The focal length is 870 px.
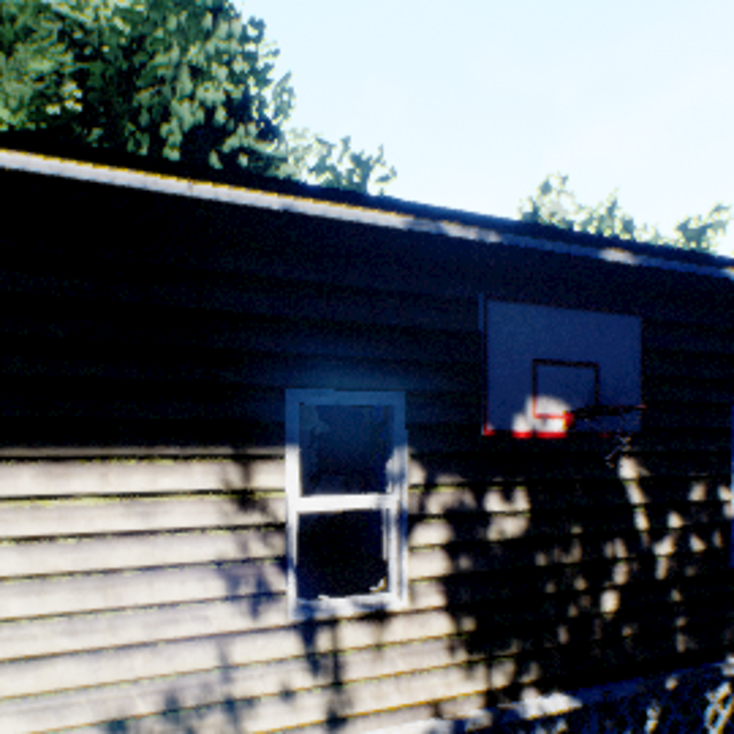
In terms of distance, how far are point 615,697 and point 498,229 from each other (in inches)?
173

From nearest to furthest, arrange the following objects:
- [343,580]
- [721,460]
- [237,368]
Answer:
[237,368], [721,460], [343,580]

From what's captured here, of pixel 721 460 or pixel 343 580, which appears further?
pixel 343 580

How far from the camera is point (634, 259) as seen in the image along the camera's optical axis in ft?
20.5

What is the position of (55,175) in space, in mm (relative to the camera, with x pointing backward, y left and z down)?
(-3970, 1419, -844)

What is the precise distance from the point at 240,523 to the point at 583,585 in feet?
11.1

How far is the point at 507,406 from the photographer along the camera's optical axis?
6.65 metres

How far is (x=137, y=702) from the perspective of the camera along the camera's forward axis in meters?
5.09

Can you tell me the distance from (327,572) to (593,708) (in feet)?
29.1

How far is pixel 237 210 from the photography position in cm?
462

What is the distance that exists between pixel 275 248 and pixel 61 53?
23.3 m

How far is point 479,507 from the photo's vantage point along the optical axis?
690 cm

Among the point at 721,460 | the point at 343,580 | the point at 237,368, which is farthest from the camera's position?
the point at 343,580

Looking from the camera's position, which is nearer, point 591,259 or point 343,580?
point 591,259

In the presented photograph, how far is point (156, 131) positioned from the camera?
2884 centimetres

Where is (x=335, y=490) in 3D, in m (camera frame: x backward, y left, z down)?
(-17.99, 0.70, 2.65)

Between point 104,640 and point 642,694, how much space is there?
5.28m

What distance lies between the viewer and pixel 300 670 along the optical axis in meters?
5.80

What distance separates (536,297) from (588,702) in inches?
135

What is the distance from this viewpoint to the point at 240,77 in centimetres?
2860

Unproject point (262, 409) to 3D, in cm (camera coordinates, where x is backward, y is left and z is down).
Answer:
(-584, 72, 31)

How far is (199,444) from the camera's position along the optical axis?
5.54 m
